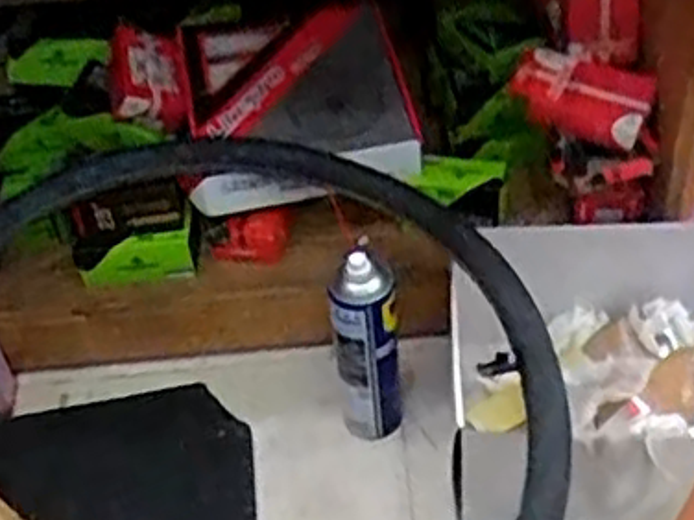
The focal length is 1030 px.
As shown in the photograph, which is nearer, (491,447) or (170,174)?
(491,447)

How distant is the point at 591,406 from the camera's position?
1.070 meters

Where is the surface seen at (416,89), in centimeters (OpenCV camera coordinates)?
(8.7, -21.6, 130.9)

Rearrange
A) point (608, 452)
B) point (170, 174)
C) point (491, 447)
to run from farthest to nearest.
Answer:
point (170, 174) → point (491, 447) → point (608, 452)

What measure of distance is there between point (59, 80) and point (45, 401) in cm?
40.7

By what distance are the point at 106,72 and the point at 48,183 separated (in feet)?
0.652

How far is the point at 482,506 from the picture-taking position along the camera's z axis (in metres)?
1.027

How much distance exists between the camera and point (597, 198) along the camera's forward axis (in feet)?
3.836

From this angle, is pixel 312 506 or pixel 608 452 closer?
pixel 608 452

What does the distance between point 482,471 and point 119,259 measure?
0.473m

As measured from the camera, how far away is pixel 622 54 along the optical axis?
1.156 meters

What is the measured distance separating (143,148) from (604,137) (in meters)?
0.507

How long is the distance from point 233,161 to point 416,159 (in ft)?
0.721

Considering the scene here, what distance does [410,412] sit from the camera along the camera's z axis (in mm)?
1156

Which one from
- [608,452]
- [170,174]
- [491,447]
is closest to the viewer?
[608,452]

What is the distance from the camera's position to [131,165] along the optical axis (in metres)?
1.148

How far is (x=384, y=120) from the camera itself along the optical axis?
119.1 centimetres

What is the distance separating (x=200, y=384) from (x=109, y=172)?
0.926ft

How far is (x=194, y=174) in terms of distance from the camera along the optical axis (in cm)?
115.3

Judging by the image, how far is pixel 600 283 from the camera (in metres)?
1.179

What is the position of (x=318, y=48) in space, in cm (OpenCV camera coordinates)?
(-3.7, -27.6, 135.0)

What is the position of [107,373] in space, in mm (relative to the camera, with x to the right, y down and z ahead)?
(-283, 135, 1219)

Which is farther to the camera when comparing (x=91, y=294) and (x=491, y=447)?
(x=91, y=294)
